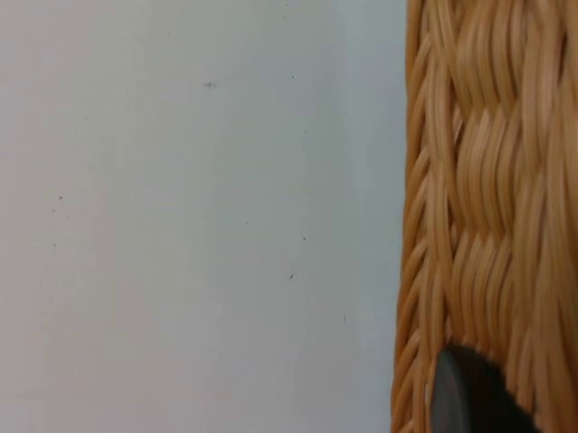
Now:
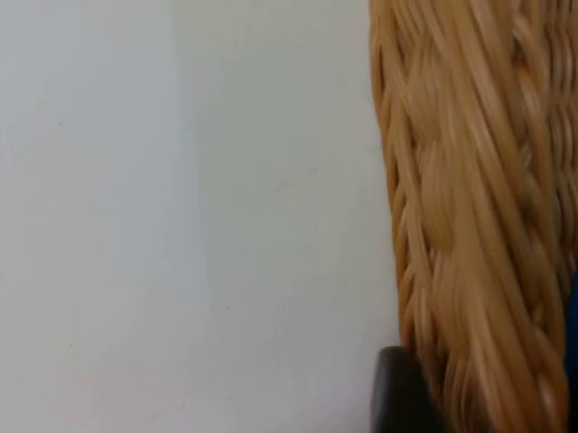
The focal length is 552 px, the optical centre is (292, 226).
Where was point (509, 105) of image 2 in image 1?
out of view
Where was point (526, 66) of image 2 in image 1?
out of view
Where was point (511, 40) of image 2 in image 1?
out of view
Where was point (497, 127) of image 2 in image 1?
out of view
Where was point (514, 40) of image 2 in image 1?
out of view
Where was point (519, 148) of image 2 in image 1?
out of view
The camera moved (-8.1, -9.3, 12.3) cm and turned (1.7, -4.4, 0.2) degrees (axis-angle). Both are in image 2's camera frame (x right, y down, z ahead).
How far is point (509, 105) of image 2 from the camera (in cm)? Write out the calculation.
Same point in image 1: out of view, so can't triangulate
Depth by eye ≈ 10.4 cm
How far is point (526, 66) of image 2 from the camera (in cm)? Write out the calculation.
Same point in image 1: out of view, so can't triangulate
Depth by eye ≈ 10.8 cm
